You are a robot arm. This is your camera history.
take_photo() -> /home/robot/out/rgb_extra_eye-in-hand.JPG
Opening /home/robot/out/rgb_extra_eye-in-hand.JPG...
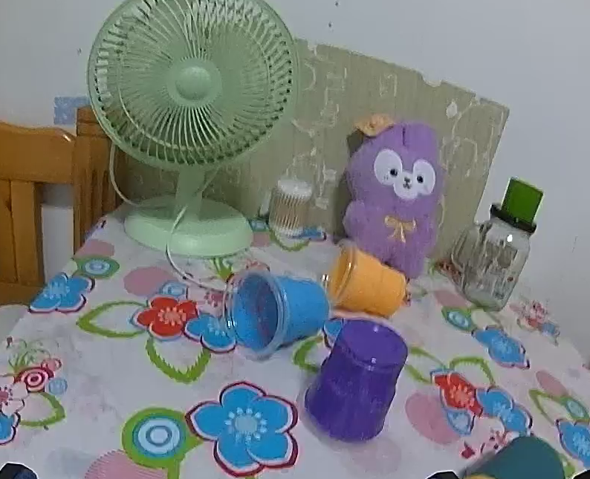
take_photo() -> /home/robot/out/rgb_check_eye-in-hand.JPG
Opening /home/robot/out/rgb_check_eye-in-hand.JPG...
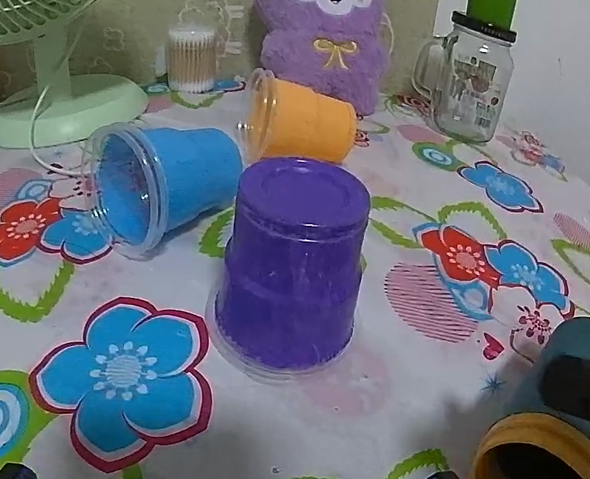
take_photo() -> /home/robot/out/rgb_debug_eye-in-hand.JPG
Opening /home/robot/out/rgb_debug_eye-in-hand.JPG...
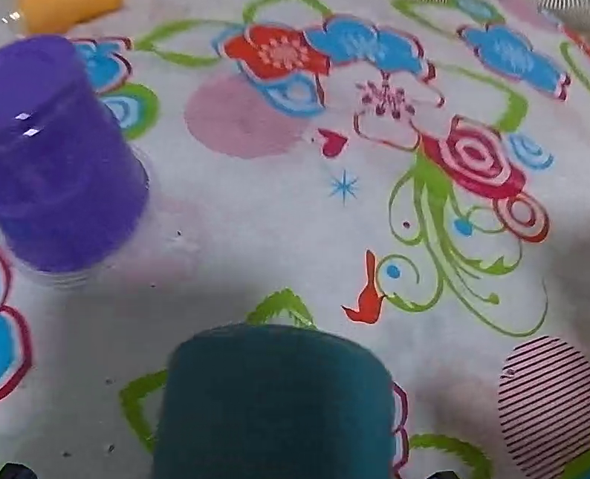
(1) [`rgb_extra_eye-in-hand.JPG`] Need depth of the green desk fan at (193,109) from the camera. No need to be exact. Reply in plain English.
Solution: The green desk fan at (193,109) appears at a camera distance of 45 centimetres.
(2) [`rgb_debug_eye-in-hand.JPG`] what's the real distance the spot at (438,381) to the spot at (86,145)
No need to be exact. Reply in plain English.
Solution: Going straight from the spot at (438,381) to the spot at (86,145) covers 15 centimetres.
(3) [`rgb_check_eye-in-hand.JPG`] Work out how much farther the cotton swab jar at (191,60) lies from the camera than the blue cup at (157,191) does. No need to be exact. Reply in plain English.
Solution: Subtracting the depth of the blue cup at (157,191) from that of the cotton swab jar at (191,60) gives 25 centimetres.
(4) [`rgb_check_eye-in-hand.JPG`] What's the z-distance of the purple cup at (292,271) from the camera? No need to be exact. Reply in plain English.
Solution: The estimated depth of the purple cup at (292,271) from the camera is 17 centimetres.
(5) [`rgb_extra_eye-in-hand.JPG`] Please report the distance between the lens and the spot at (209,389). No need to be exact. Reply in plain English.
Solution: Looking through the camera, the spot at (209,389) is about 35 centimetres away.
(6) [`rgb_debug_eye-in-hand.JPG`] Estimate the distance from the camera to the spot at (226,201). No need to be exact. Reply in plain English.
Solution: The spot at (226,201) appears at a camera distance of 19 centimetres.
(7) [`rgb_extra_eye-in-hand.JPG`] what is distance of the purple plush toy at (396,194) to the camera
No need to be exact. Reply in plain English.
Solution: The purple plush toy at (396,194) has a depth from the camera of 62 centimetres.
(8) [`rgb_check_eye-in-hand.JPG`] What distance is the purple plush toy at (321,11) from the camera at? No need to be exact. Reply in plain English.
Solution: The distance from the camera to the purple plush toy at (321,11) is 43 centimetres.
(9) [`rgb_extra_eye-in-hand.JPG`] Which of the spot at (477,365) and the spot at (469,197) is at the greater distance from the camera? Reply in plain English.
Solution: As for the spot at (477,365) and the spot at (469,197), the farther away is the spot at (469,197).
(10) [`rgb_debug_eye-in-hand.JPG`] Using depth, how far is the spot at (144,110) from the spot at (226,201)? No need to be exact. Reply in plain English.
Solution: The straight-line distance between the spot at (144,110) and the spot at (226,201) is 8 centimetres.
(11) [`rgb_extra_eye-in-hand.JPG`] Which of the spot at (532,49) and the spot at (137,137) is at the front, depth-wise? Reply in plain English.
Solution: Between the spot at (532,49) and the spot at (137,137), the one more in the foreground is the spot at (137,137).
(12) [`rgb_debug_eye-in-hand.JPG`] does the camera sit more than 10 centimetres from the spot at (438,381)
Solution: Yes.
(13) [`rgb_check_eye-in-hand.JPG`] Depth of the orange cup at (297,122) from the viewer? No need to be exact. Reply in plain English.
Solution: Seen from the camera, the orange cup at (297,122) lies at a depth of 34 centimetres.
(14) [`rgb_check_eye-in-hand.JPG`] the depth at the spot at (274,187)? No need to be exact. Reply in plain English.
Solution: The distance between the lens and the spot at (274,187) is 18 centimetres.
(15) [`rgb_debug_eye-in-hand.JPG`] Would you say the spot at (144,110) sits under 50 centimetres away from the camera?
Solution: Yes.
